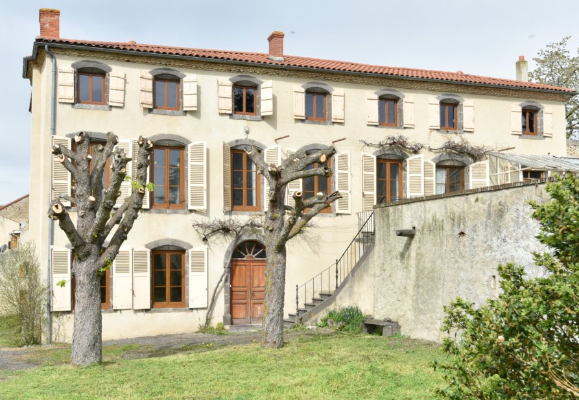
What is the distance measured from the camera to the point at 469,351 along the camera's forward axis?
119 inches

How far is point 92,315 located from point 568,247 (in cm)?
968

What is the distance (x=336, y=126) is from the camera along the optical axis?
1872 centimetres

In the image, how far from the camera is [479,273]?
11236 mm

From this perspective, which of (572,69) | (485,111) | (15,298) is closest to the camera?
(15,298)

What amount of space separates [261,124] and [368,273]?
5607 mm

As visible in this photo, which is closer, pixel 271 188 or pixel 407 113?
pixel 271 188

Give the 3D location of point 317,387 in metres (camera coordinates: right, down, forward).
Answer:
(0.37, 2.51, 8.22)

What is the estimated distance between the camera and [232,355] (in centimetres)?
1122

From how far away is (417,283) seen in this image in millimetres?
13057

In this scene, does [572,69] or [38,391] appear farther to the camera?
[572,69]

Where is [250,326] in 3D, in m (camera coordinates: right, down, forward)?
(-1.10, 3.58, 17.48)

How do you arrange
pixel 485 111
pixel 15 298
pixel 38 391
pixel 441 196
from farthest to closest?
pixel 485 111 > pixel 15 298 > pixel 441 196 > pixel 38 391

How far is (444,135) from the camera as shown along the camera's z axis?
19.5 meters

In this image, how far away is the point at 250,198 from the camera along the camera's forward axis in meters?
18.1

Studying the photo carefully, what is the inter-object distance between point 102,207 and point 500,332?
930cm

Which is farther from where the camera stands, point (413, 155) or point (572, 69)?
point (572, 69)

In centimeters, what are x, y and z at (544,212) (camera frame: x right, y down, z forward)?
(112, 5, 268)

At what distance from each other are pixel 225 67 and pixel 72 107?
432 centimetres

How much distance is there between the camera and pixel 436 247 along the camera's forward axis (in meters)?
12.5

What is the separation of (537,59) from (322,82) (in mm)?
14743

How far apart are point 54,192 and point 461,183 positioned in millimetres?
12083

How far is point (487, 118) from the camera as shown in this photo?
19909 mm
